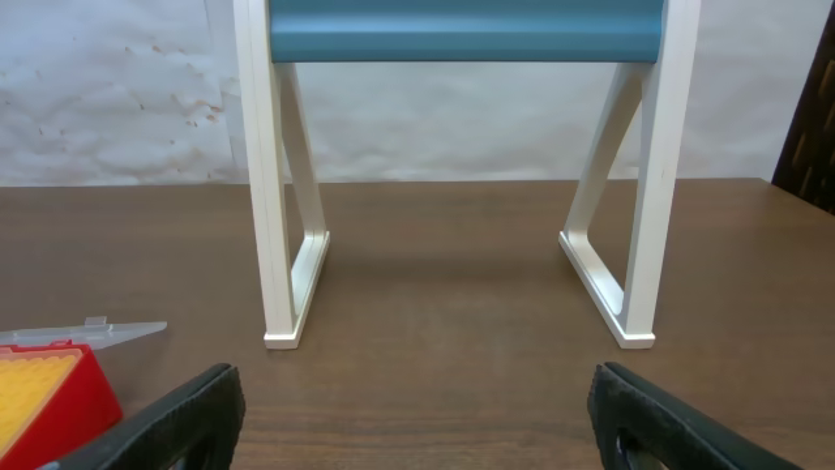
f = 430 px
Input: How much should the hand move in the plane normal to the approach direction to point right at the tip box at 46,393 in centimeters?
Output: Jog 20.3 centimetres to the left and 10.8 centimetres down.
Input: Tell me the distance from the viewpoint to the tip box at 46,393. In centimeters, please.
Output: Close to 23.1 centimetres.
